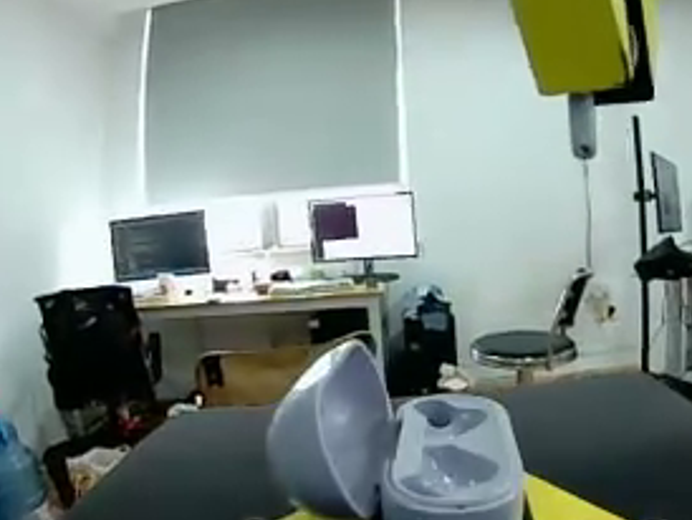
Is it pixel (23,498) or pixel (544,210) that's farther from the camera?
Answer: Pixel (544,210)
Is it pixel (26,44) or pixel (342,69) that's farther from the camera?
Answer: Pixel (342,69)
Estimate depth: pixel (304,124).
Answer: 2.92m
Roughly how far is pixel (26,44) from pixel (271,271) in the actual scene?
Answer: 1.87m
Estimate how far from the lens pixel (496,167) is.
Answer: 2.83m
